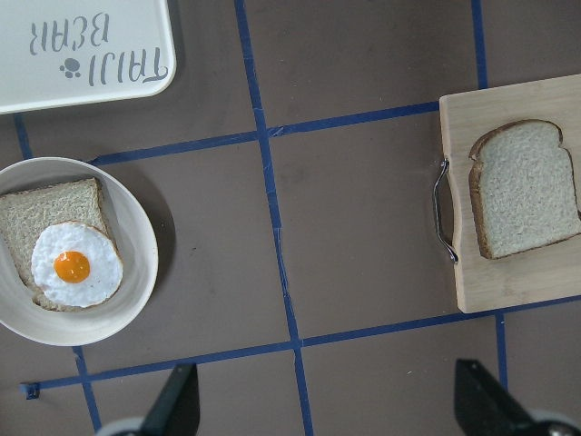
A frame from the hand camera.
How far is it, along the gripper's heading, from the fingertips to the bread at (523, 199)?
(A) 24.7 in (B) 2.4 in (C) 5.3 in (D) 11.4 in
D
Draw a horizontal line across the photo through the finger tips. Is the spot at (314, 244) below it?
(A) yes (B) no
B
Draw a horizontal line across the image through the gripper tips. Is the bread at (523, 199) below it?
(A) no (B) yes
A
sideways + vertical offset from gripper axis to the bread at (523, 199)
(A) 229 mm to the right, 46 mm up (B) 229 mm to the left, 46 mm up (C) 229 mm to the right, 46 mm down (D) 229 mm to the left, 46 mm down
A
